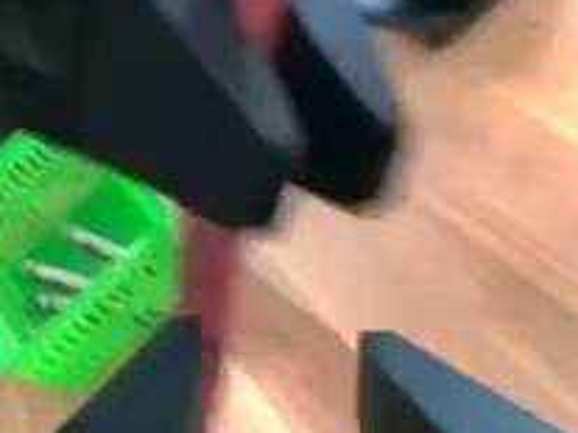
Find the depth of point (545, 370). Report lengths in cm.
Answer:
35.6cm
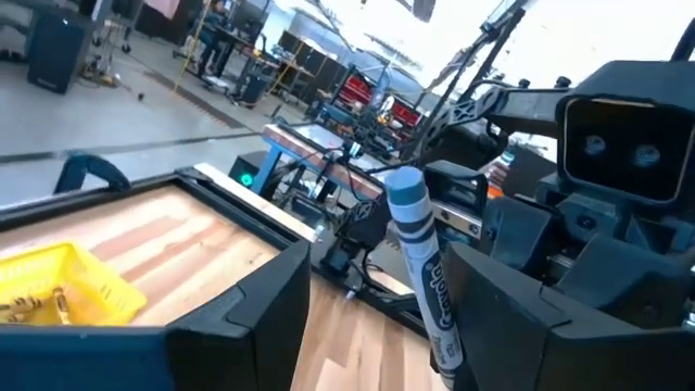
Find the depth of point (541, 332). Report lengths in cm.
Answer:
6.0cm
